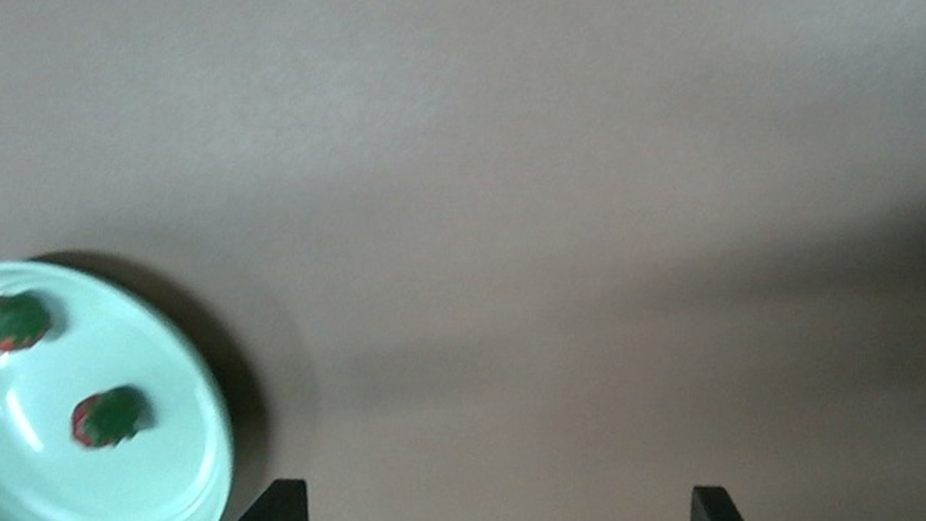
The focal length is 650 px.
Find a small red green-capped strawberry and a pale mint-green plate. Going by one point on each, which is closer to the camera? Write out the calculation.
Small red green-capped strawberry: pixel (111, 415), depth ≈ 35.4 cm
Pale mint-green plate: pixel (86, 513), depth ≈ 39.8 cm
Depths: 35.4 < 39.8
Closer: small red green-capped strawberry
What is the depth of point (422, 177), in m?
0.325
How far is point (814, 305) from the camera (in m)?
0.326
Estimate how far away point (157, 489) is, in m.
0.386
